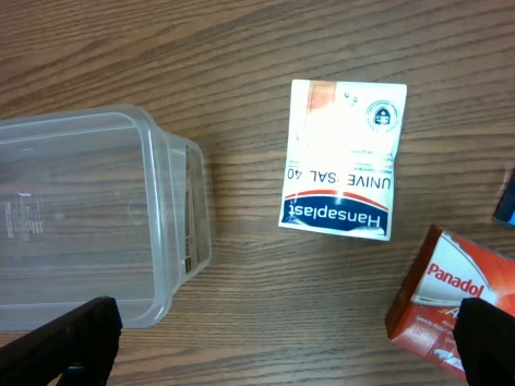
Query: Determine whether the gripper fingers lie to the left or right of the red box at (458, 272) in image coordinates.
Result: left
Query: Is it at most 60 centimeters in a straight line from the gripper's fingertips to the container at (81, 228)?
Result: yes
